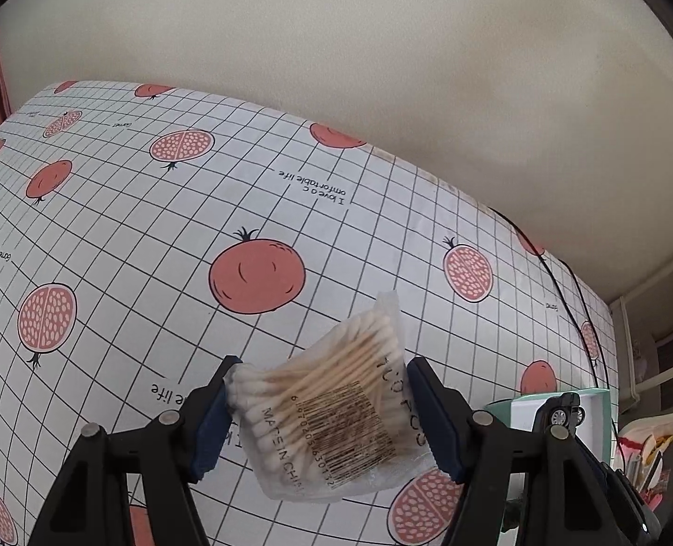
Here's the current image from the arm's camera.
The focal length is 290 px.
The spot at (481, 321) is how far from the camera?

about 0.240 m

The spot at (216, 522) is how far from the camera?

about 0.113 m

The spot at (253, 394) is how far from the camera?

about 0.088 m

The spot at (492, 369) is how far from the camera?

about 0.218 m

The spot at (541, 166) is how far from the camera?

about 0.321 m

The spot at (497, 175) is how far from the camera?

about 0.365 m

